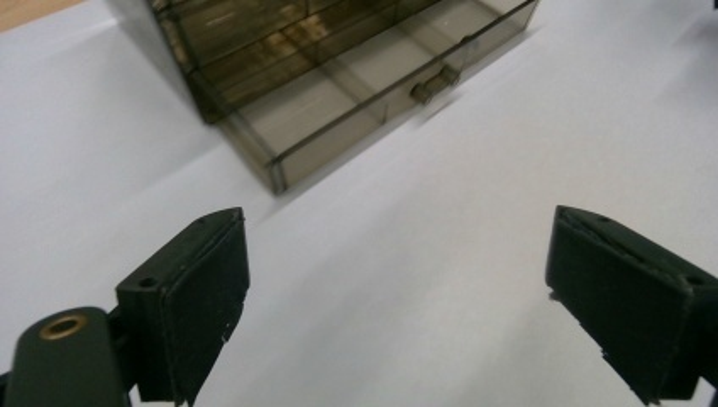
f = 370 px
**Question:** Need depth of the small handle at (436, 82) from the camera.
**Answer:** 221 mm

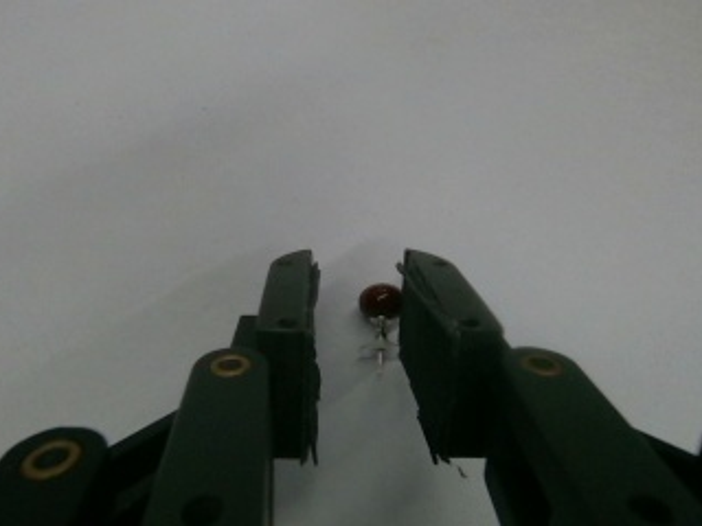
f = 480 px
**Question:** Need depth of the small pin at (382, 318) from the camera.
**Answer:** 121 mm

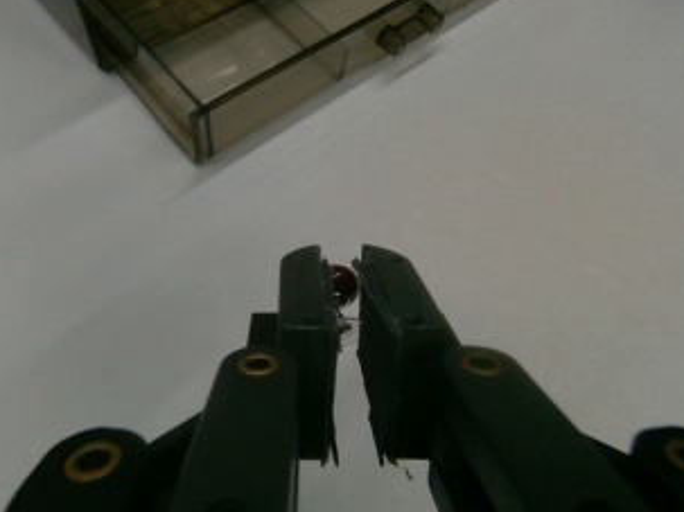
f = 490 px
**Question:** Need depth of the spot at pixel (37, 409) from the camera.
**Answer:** 145 mm

